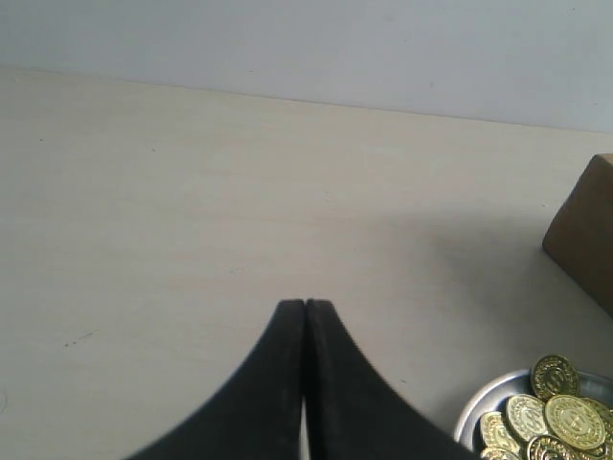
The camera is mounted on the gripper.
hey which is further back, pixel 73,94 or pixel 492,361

Pixel 73,94.

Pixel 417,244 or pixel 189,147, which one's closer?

Pixel 417,244.

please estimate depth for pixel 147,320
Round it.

32 cm.

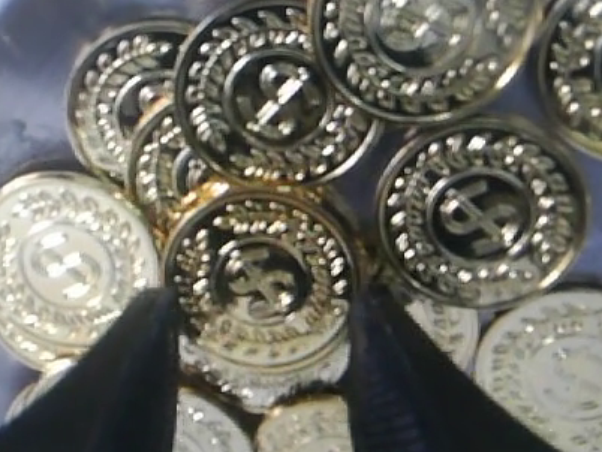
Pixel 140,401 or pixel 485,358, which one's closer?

Pixel 140,401.

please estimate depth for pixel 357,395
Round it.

13 cm.

